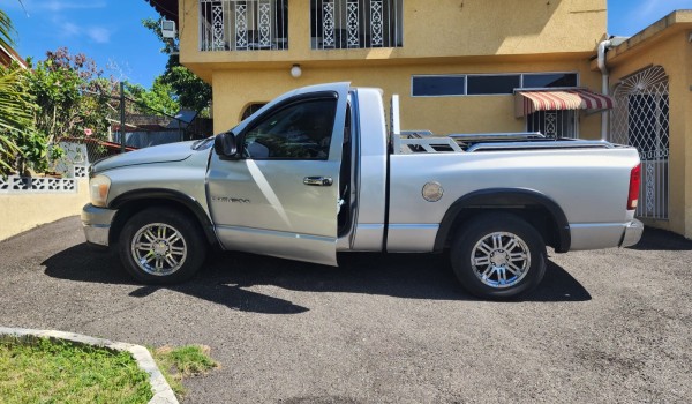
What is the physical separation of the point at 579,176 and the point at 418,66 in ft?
21.8

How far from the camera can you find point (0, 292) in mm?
4793

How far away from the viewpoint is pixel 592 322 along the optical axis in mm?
4145

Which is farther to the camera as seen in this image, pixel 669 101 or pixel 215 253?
pixel 669 101

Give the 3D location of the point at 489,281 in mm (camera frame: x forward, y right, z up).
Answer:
(4621, 1397, -769)

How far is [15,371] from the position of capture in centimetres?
309

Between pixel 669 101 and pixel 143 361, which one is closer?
pixel 143 361

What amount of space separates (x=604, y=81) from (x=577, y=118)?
88 centimetres

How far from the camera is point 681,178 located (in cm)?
760

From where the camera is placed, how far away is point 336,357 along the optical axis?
3473mm

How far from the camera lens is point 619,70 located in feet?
31.3

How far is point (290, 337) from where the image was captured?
12.4 feet

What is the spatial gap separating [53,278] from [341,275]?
3150 mm

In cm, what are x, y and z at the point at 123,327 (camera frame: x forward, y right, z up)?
(392, -183, -103)

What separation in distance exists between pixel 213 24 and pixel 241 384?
9.28m

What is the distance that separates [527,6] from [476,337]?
8.44m

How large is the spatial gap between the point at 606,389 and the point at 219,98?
9591 mm

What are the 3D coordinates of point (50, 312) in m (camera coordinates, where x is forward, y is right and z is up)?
(4.25, -2.64, -0.98)

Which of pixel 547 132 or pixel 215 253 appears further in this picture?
pixel 547 132

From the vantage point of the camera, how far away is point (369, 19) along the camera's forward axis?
10.8 metres

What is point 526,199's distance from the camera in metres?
4.48

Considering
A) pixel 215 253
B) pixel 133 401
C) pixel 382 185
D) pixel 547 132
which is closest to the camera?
pixel 133 401

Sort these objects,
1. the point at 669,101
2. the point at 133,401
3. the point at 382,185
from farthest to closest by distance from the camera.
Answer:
1. the point at 669,101
2. the point at 382,185
3. the point at 133,401
